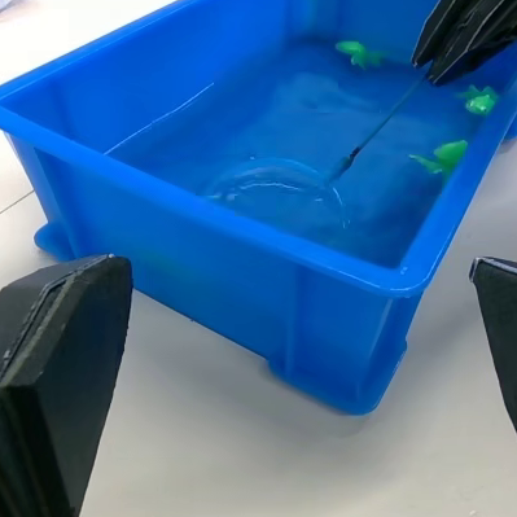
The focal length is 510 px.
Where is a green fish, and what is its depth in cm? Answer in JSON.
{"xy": [363, 58], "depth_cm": 35.3}
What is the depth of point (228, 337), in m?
0.21
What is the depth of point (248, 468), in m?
0.18
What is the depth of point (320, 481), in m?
0.17
